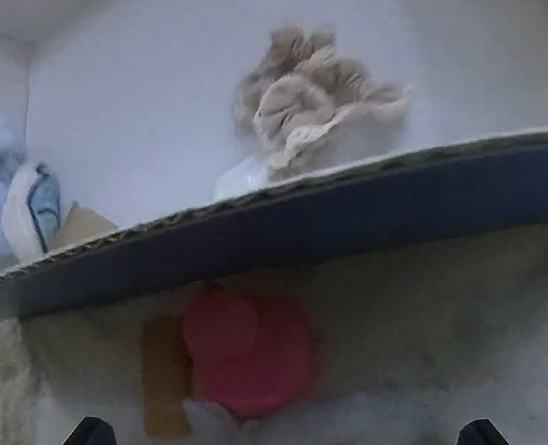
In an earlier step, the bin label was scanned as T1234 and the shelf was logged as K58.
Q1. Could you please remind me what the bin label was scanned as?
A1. T1234

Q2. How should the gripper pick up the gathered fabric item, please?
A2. Pinch a fold gently and lift.

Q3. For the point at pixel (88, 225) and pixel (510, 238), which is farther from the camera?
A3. the point at pixel (88, 225)

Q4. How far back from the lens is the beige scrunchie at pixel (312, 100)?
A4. approx. 13.9 cm

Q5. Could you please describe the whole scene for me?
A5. A cardboard wall with a corrugated edge and a dark side crosses the view, with a pale area beyond it holding a bunched beige fabric item. A blue and white item and a tan piece are at the left. On the near side of the wall are rounded pinkish-red shapes and an orange-brown strip, all rather blurry.

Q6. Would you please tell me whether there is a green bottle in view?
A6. No, there is no green bottle in view.

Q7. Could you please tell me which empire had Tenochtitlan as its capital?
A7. The Aztec Empire

